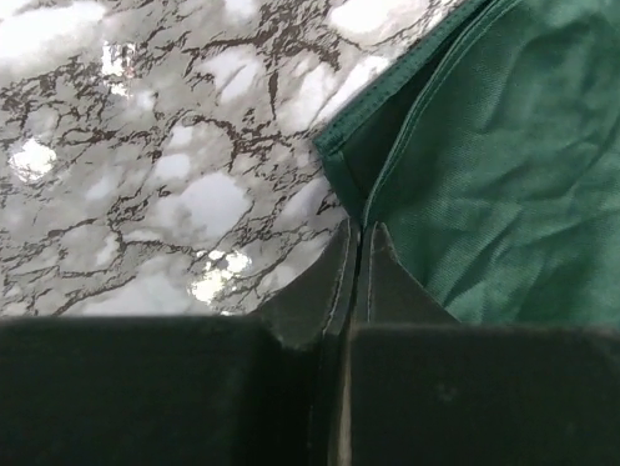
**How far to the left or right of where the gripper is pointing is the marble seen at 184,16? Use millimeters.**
For the marble seen at 184,16: 55 millimeters left.

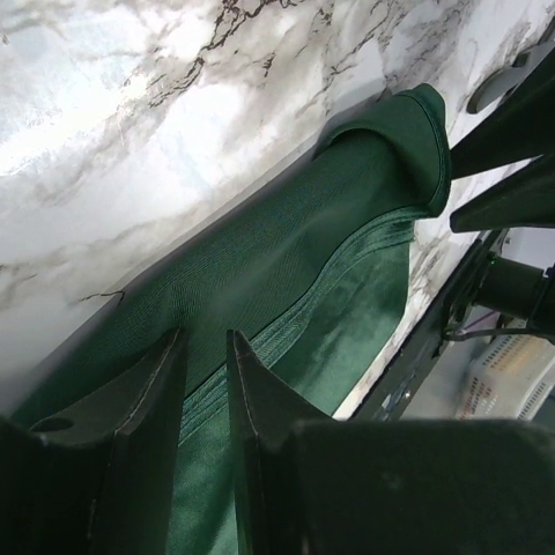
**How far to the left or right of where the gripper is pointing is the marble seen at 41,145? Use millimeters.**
For the marble seen at 41,145: 32 millimeters left.

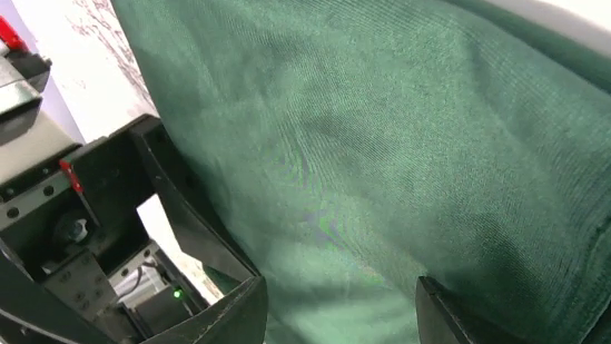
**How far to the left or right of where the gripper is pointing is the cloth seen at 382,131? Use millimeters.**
For the cloth seen at 382,131: 13 millimeters right.

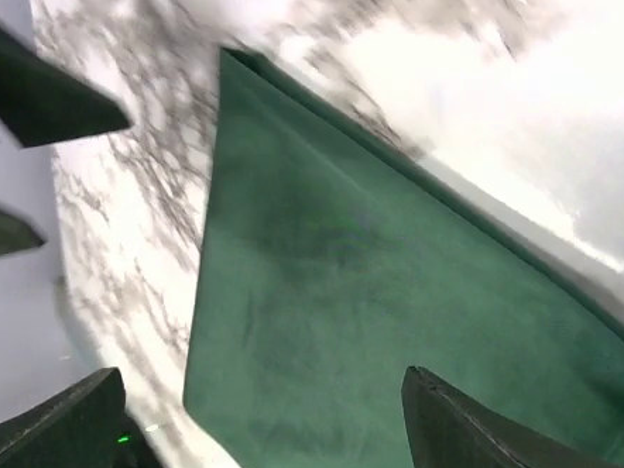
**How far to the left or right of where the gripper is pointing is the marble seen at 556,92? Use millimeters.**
For the marble seen at 556,92: 81 millimeters right.

